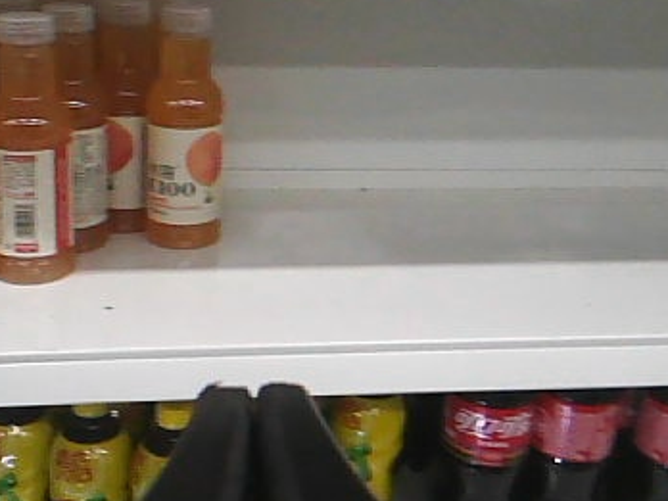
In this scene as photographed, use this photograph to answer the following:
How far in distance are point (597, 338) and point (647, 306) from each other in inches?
3.19

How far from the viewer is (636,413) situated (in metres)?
0.917

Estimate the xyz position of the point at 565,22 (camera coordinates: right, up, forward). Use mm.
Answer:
(227, 226, 956)

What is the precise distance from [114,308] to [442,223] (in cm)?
34.2

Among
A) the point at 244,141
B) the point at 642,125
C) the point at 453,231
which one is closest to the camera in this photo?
the point at 453,231

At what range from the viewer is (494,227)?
34.97 inches

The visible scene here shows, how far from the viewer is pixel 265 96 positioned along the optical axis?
0.924m

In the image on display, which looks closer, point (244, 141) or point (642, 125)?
point (244, 141)

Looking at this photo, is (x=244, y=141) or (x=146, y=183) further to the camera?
(x=244, y=141)

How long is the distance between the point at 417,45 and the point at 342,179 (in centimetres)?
15.2

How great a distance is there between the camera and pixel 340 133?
95.0cm

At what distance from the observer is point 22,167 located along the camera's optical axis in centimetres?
65.9

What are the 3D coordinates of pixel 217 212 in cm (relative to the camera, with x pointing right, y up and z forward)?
(-9.9, 3.2, 79.9)

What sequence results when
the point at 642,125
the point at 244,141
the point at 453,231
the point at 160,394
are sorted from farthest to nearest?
the point at 642,125, the point at 244,141, the point at 453,231, the point at 160,394

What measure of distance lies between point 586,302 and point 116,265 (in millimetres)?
365

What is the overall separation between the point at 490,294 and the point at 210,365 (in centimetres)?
24.0

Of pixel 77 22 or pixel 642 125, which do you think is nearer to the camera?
pixel 77 22

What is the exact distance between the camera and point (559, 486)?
902mm

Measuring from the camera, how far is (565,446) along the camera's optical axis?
88.5 cm

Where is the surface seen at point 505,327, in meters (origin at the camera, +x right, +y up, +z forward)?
(0.122, -0.055, 0.695)

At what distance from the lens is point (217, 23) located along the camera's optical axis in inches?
35.13

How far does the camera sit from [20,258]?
688 millimetres

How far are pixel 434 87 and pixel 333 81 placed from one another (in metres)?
0.104
